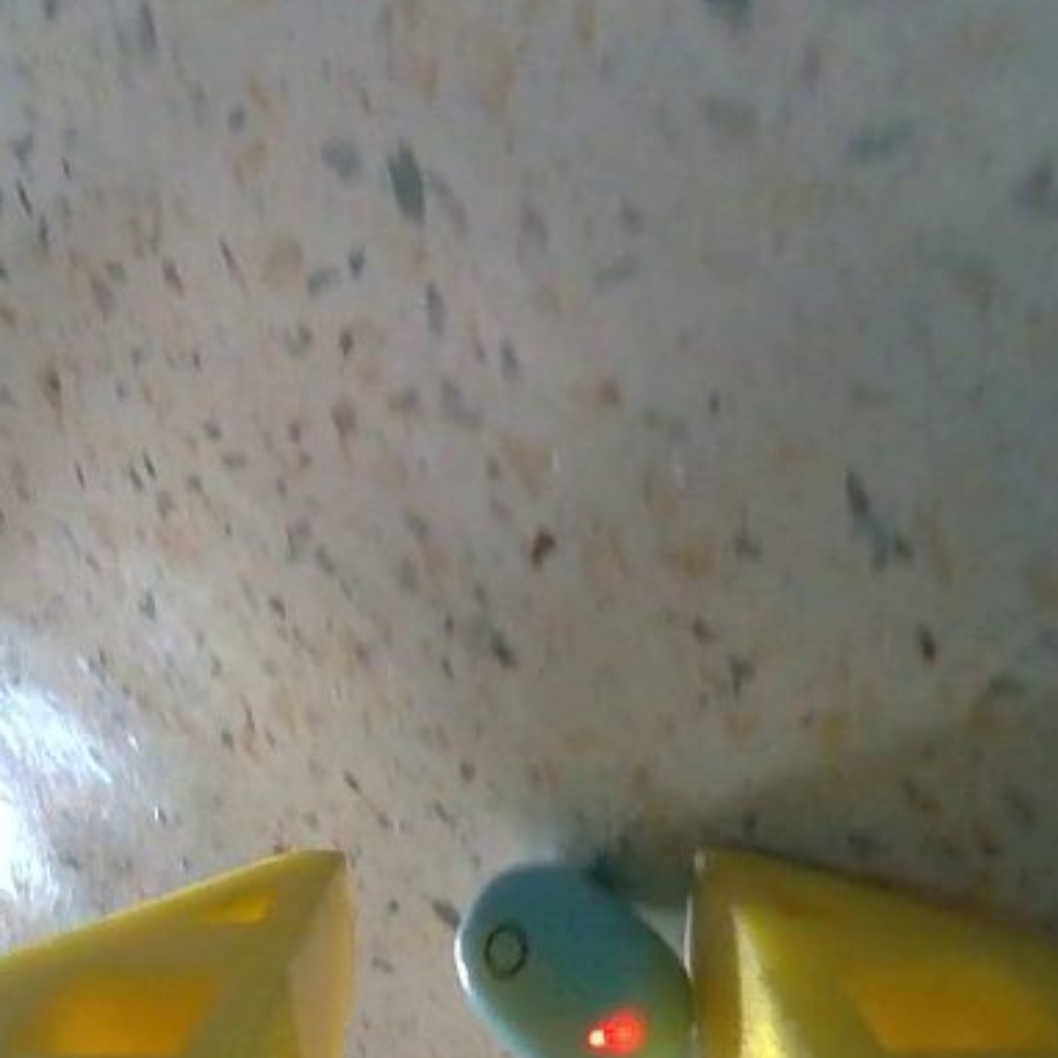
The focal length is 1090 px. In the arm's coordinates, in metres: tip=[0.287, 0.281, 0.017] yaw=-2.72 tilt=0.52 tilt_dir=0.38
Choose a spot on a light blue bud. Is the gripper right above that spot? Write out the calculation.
Light blue bud: at (569, 984)
Going straight down, the gripper lands at: (518, 904)
Error right in the picture ≈ 0.006 m
Error up in the picture ≈ -0.003 m
Picture right, in the arm's axes = (cos(yaw), sin(yaw)) = (cos(-2.72), sin(-2.72)) = (-0.912, -0.409)
Picture up, in the arm's axes = (-sin(yaw), cos(yaw)) = (0.409, -0.912)
Move = error right · picture right + error up · picture up = 0.006 · (-0.912, -0.409) + (-0.003) · (0.409, -0.912) = (-0.007, 0.000) m
New position = tip + move = (0.287, 0.281) + (-0.007, 0.000) = (0.280, 0.281) m
Distance to move = √((-0.007)² + 0.000²) = 0.007 m
Lined up (within 0.02 m)? 0.007 < 0.02, so yes
